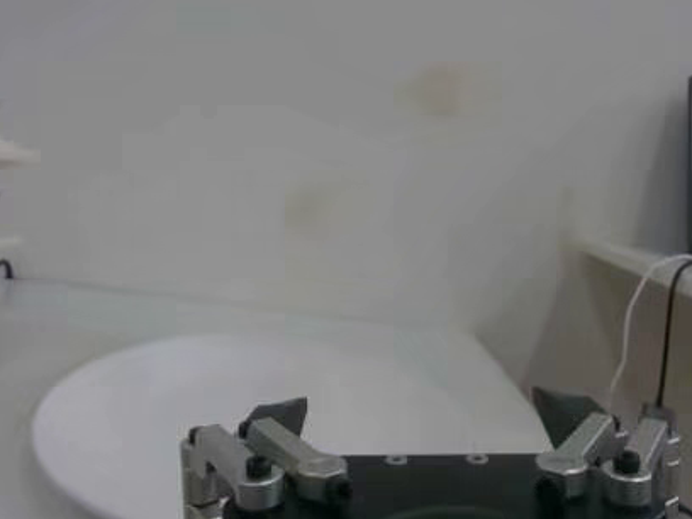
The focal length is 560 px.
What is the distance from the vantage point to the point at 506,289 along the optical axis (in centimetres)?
80.7

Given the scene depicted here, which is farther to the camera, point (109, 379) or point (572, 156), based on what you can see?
point (572, 156)

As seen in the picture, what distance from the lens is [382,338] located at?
0.719 meters

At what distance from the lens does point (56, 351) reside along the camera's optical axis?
55.3cm

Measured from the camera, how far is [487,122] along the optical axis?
2.493 ft

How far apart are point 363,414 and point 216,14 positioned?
0.531m

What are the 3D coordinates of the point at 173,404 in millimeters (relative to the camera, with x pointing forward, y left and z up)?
(463, 138, -117)

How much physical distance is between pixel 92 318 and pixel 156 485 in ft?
1.192

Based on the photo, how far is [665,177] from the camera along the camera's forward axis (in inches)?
31.13

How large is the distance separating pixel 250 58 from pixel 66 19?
23.0 cm

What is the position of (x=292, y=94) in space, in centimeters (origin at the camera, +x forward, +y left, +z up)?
(74.0, 6.7, 21.4)

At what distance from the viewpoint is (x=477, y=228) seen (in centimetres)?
78.7

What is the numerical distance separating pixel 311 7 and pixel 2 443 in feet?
1.910

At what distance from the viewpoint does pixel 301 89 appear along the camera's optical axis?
739 mm

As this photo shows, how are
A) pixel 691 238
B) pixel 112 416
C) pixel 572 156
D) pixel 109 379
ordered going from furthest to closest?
1. pixel 572 156
2. pixel 691 238
3. pixel 109 379
4. pixel 112 416

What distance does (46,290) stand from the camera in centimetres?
72.7

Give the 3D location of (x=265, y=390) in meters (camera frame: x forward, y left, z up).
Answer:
(0.507, 0.071, -0.118)

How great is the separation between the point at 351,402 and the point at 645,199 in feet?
1.879

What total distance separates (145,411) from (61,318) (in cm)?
26.6

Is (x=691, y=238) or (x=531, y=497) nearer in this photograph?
(x=531, y=497)

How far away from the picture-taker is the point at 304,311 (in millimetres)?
787

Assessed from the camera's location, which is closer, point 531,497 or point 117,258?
point 531,497

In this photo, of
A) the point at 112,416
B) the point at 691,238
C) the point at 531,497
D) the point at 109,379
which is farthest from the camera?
the point at 691,238
